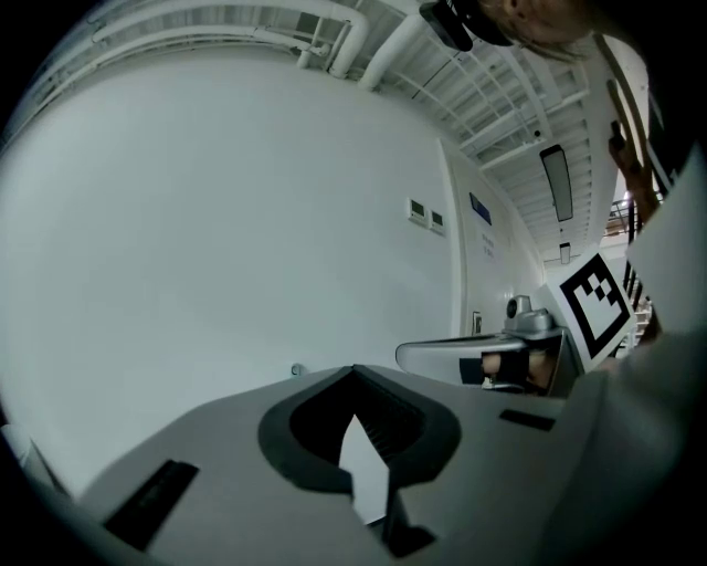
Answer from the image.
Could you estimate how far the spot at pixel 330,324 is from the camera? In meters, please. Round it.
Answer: 0.40 m
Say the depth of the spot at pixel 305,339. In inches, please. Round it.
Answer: 14 in
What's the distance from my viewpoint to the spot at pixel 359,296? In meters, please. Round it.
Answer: 0.44 m
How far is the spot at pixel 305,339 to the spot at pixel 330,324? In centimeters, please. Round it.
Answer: 7 cm
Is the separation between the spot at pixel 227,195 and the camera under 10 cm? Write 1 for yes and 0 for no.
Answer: 0
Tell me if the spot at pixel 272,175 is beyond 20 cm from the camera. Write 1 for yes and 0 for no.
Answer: 1
